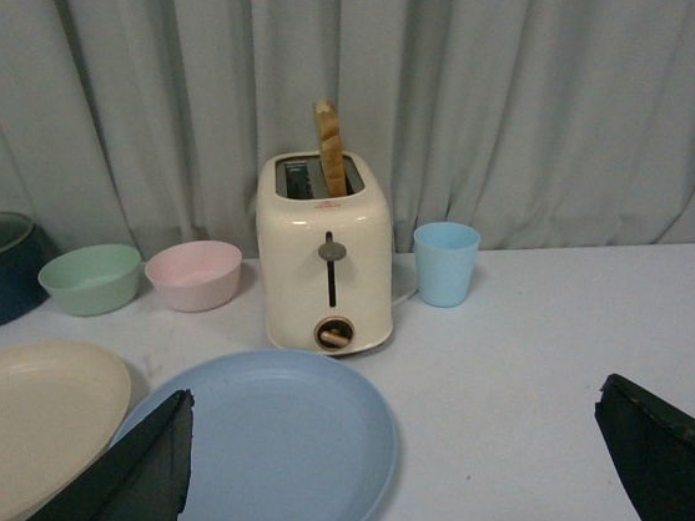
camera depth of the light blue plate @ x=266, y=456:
40 centimetres
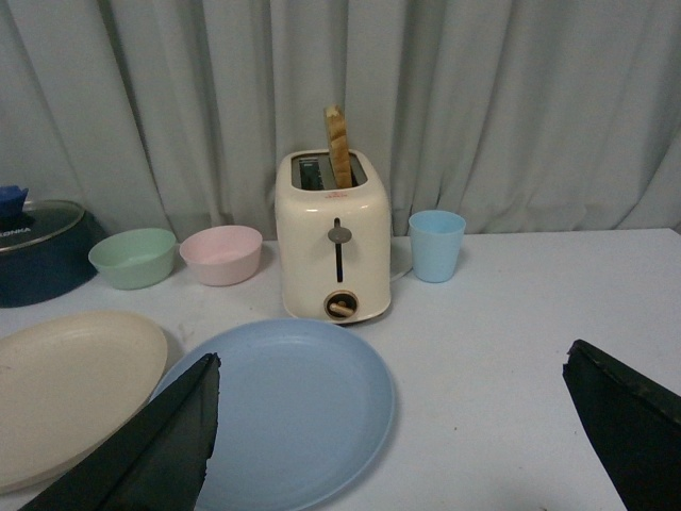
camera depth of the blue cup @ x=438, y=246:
56 centimetres
